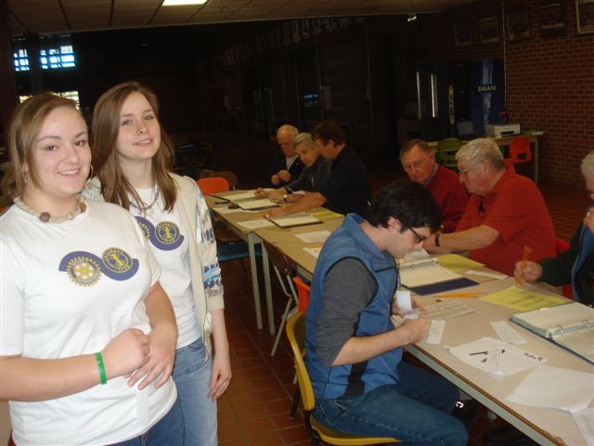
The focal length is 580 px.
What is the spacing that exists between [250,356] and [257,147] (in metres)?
14.7

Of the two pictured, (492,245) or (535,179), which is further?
(535,179)

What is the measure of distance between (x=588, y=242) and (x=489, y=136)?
23.5 ft

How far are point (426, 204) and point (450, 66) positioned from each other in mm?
8784

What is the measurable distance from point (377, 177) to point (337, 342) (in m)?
9.18

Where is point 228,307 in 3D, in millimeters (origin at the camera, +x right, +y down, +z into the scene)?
(-600, 738, 5137)

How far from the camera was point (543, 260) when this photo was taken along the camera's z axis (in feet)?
9.43

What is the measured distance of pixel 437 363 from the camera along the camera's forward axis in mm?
2033

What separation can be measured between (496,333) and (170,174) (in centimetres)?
134

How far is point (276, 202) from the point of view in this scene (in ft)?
18.3

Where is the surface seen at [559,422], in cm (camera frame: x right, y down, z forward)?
(72, 55, 161)

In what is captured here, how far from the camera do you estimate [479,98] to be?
10023 mm

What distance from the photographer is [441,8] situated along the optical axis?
428 inches

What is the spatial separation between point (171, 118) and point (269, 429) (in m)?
25.9

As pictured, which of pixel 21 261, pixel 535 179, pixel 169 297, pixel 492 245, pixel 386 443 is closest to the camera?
pixel 21 261

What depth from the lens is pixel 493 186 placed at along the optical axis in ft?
11.0

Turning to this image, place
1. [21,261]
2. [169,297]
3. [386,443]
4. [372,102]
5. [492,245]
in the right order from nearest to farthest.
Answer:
[21,261], [169,297], [386,443], [492,245], [372,102]

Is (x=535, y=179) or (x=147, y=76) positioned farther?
(x=147, y=76)

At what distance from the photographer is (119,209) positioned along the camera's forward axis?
1.56 m

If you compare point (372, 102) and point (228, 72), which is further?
point (228, 72)

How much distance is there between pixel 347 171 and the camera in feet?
16.2

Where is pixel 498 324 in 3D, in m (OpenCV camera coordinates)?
(0.79, 0.40, 2.28)

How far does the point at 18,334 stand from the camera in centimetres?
120
